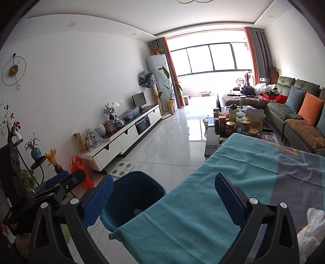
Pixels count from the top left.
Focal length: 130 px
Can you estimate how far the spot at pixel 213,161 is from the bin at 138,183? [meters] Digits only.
0.26
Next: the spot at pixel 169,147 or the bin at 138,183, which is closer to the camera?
bin at 138,183
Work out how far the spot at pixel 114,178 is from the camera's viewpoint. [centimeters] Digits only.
142
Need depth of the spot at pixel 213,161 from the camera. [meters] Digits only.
0.30
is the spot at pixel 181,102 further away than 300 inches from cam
No.
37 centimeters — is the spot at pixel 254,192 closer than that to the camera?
Yes.
